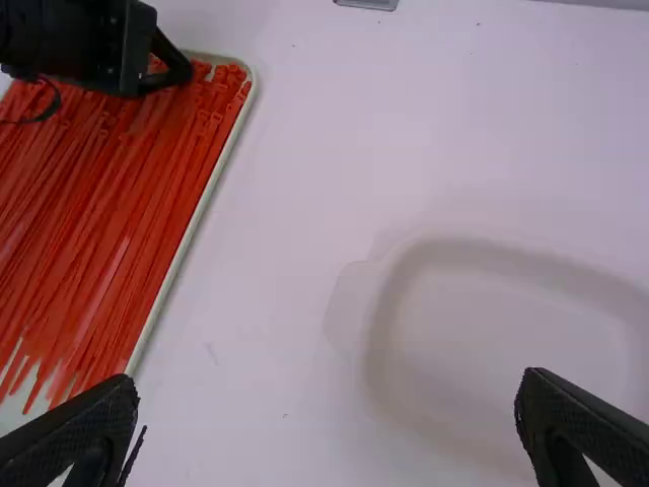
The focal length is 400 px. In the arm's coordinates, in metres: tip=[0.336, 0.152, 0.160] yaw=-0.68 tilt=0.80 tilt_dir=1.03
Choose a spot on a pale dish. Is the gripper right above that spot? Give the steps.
Pale dish: pixel (407, 257)
Where the gripper would land: (368, 390)
Error right in the image: about 0.030 m
Error up in the image: about 0.086 m
Image right, in the arm's axes = (cos(yaw), sin(yaw)) = (cos(-0.68), sin(-0.68)) = (0.778, -0.629)
Image up, in the arm's axes = (-sin(yaw), cos(yaw)) = (0.629, 0.778)
Move = error right * image right + error up * image up = 0.030 * (0.778, -0.629) + 0.086 * (0.629, 0.778) = (0.077, 0.048) m
Target = tip + move = (0.336, 0.152) + (0.077, 0.048) = (0.413, 0.200) m
Length of the move = sqrt(0.077^2 + 0.048^2) = 0.091 m
Lined up (within 0.02 m)? 0.091 >= 0.02, so no
